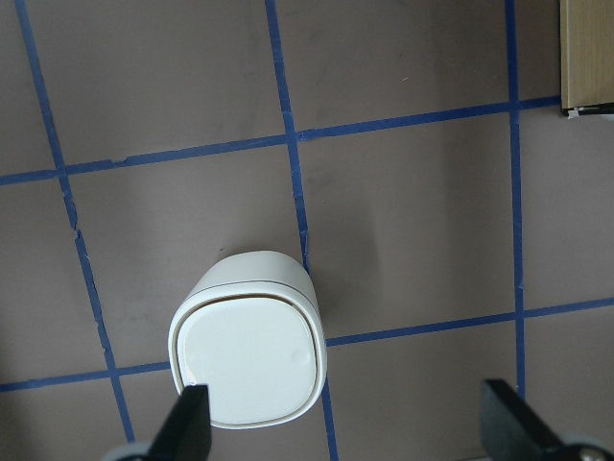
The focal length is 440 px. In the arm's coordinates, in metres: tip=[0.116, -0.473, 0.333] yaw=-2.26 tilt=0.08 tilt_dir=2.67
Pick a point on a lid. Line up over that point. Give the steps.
Lid: pixel (244, 346)
Going straight down, the gripper lands at: (315, 232)
Offset right in the image ~ -0.064 m
Offset up in the image ~ -0.071 m
Image right, in the arm's axes = (cos(yaw), sin(yaw)) = (cos(-2.26), sin(-2.26)) = (-0.636, -0.772)
Image up, in the arm's axes = (-sin(yaw), cos(yaw)) = (0.772, -0.636)
Move = offset right * image right + offset up * image up = -0.064 * (-0.636, -0.772) + (-0.071) * (0.772, -0.636) = (-0.014, 0.095) m
Goal = tip + move = (0.116, -0.473) + (-0.014, 0.095) = (0.102, -0.378) m
Length of the move = sqrt((-0.014)**2 + 0.095**2) = 0.096 m
Lined up before moving (within 0.02 m)? 0.096 >= 0.02, so no
